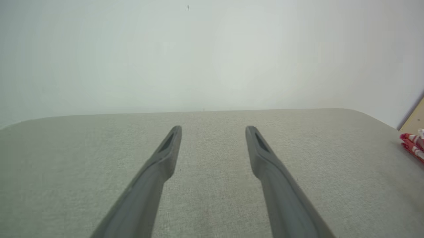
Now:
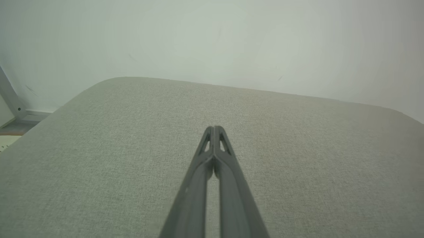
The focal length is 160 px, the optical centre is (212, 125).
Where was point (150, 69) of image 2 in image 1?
[76, 100]
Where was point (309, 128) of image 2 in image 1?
hidden
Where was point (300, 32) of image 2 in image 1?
[249, 42]
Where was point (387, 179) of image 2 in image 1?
[375, 223]
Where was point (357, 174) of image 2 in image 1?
[343, 228]
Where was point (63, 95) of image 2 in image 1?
out of view
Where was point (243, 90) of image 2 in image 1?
[193, 118]
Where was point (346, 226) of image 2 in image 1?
out of view
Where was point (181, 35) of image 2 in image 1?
[110, 55]
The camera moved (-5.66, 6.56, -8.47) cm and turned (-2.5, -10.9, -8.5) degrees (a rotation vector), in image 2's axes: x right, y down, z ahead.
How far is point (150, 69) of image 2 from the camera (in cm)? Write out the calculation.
Same point in image 1: (76, 100)
Lens distortion: too large to triangulate
Depth ≈ 60.8 cm
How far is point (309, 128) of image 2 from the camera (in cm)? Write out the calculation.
Same point in image 1: hidden, so can't triangulate
Depth ≈ 32.4 cm
